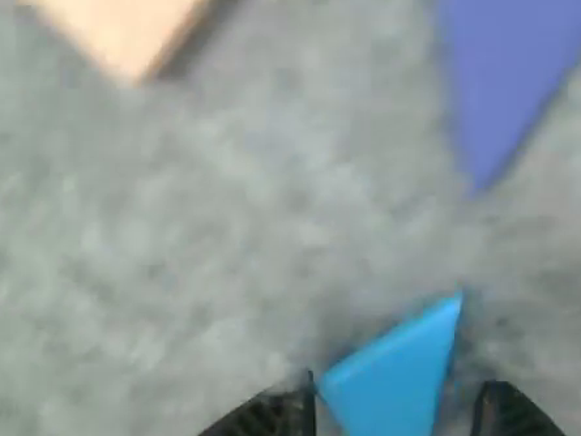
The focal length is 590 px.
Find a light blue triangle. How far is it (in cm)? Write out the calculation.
Pixel: (392, 388)
Edges: (324, 372), (438, 400)
Size in pixels = sqrt((438 - 324)^2 + (400 - 372)^2) = 117 px
Physical size: about 2.3 cm
Distance = focal length * physical size / size in pixels = 590 * 2.3 / 117 = 11.6 cm
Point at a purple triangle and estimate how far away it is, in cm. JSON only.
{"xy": [520, 51], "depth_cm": 9.4}
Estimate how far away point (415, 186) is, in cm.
10.8
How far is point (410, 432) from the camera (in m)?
0.121
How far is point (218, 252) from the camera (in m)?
0.113
